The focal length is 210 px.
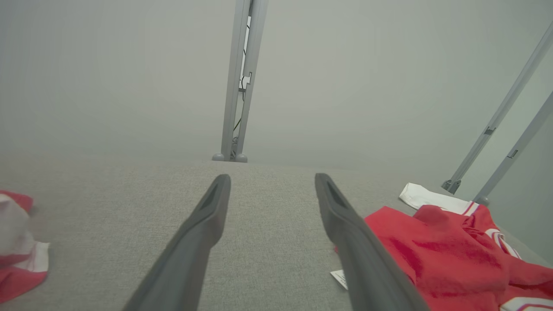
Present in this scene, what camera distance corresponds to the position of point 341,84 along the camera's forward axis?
25.75 inches

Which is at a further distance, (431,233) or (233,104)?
(233,104)

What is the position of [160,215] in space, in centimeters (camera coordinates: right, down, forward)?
(-13.1, 7.3, 24.2)

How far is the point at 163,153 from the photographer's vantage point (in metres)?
0.63

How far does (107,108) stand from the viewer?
53.6cm

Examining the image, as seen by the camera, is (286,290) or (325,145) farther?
(325,145)

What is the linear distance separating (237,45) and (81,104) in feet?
1.39

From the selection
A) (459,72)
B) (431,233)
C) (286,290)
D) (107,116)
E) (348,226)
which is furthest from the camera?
(459,72)

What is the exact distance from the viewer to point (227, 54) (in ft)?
1.79

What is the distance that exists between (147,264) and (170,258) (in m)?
0.17

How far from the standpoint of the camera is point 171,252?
2.53 inches

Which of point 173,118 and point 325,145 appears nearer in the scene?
point 173,118

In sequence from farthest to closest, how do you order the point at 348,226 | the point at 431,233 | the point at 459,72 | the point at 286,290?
the point at 459,72 → the point at 431,233 → the point at 286,290 → the point at 348,226

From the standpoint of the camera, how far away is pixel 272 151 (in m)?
0.72

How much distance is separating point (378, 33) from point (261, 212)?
61.6 centimetres

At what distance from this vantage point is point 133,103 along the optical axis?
546 mm

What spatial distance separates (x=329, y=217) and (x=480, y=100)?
1052 millimetres

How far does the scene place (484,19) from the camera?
0.63 metres

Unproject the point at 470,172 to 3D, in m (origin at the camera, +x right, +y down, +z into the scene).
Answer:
(0.864, 0.095, 0.913)

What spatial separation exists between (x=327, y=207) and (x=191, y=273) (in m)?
0.05

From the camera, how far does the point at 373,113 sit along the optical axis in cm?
72.5

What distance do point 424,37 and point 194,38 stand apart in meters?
0.67

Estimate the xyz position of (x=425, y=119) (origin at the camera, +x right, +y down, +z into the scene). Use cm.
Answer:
(55.3, -11.8, 77.2)
